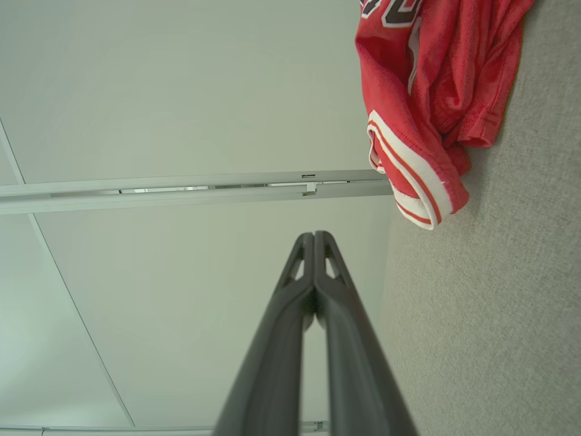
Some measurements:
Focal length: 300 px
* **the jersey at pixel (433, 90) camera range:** 6.8 in
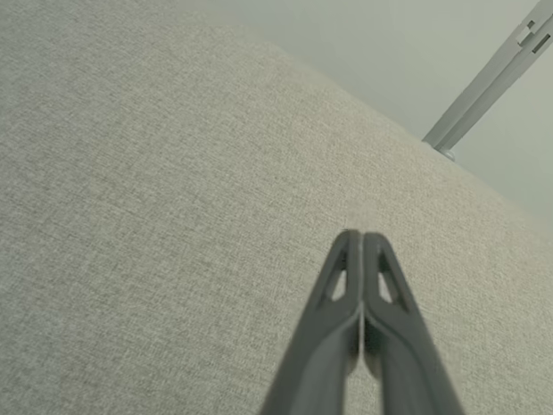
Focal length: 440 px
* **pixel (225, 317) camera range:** 7.9 in
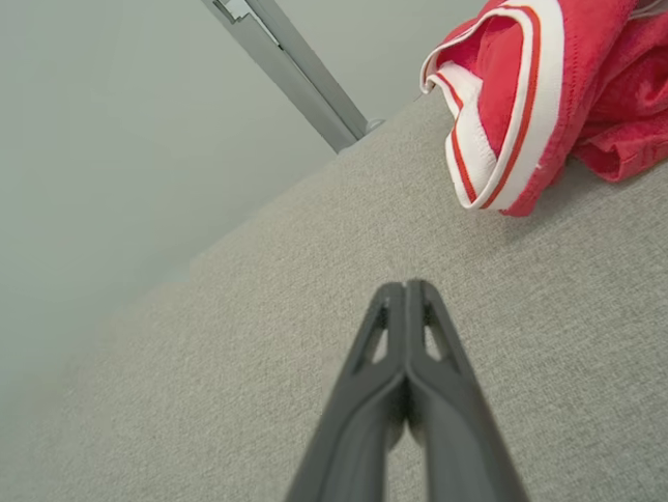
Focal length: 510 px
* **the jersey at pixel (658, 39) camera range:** 7.0 in
